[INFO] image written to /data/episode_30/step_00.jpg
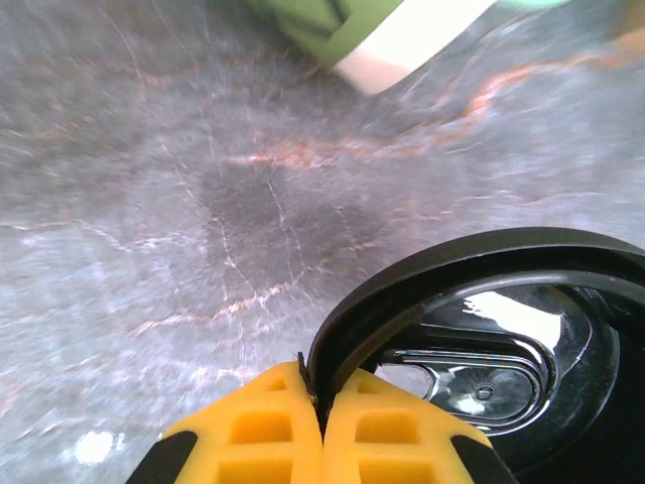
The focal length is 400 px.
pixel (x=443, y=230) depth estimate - 15.7 cm
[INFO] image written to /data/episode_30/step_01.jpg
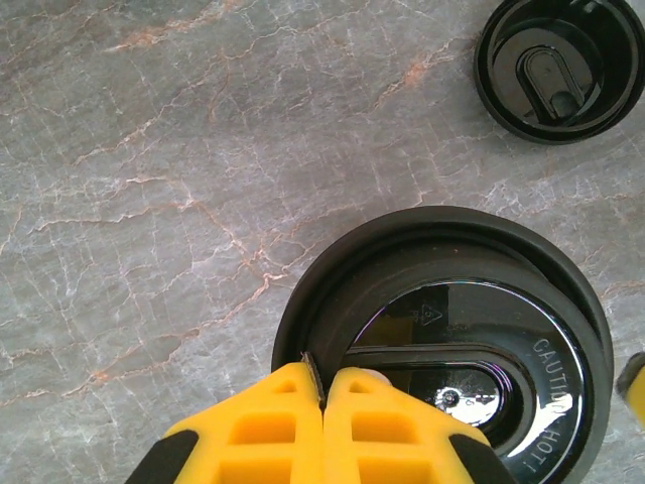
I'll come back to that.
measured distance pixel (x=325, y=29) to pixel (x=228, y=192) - 11.3 cm
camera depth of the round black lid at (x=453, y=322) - 9.4 cm
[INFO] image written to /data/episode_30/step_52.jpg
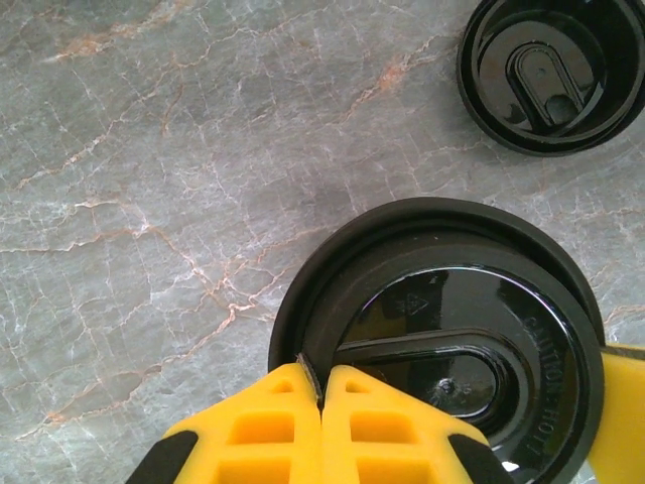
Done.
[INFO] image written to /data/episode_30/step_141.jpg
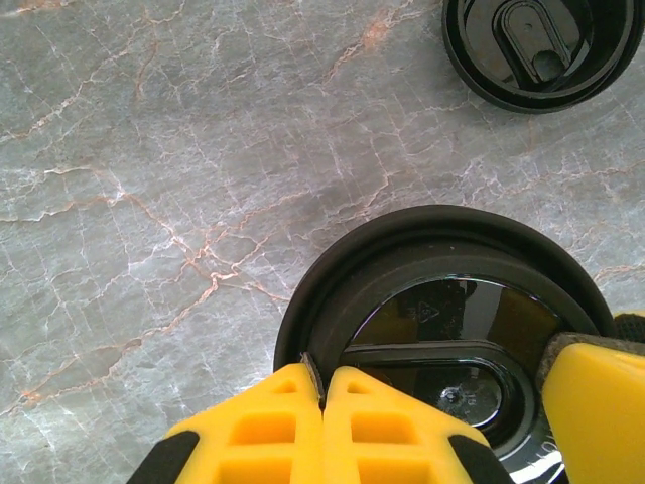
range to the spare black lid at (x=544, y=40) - 19.6 cm
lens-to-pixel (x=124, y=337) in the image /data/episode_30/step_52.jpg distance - 22.4 cm
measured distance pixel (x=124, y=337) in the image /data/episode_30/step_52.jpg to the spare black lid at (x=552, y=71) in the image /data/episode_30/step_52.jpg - 27.1 cm
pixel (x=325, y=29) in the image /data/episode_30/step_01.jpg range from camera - 23.5 cm
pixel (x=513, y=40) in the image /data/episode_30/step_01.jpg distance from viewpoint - 23.0 cm
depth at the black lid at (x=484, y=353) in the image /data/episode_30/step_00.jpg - 9.1 cm
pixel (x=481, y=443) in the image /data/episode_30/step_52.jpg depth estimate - 6.1 cm
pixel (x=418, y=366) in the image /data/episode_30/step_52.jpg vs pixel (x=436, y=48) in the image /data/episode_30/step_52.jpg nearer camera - Pixel (x=418, y=366) in the image /data/episode_30/step_52.jpg
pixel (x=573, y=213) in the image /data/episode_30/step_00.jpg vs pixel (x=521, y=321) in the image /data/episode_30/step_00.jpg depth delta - 7.8 cm
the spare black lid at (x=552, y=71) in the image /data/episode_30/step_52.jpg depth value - 20.0 cm
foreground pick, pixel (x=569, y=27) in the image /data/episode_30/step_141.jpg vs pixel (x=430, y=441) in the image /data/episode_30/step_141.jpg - Pixel (x=430, y=441) in the image /data/episode_30/step_141.jpg
